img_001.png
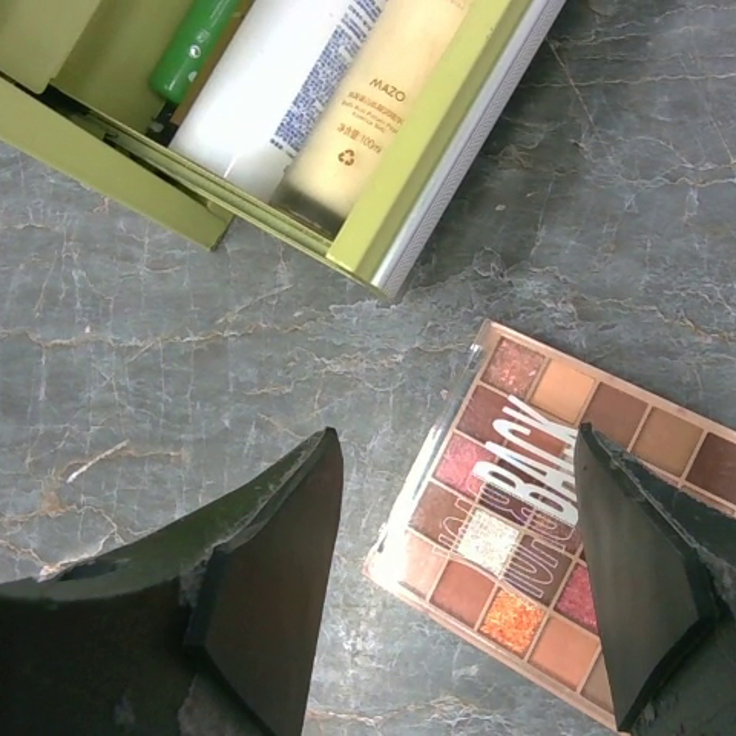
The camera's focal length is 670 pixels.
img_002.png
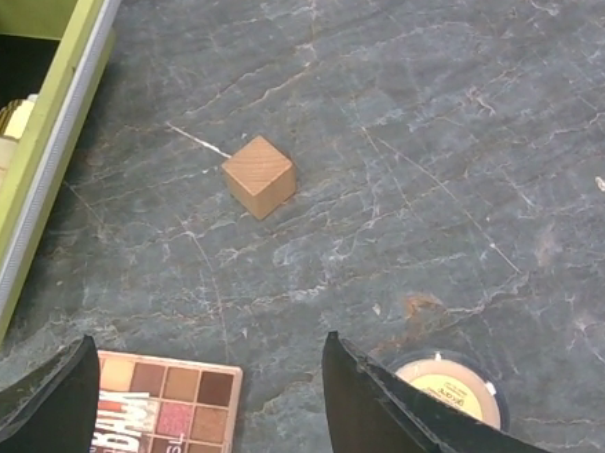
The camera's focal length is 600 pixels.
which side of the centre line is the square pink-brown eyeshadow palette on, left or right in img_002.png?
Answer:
Left.
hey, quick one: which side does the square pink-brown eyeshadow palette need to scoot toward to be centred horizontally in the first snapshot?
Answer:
Left.
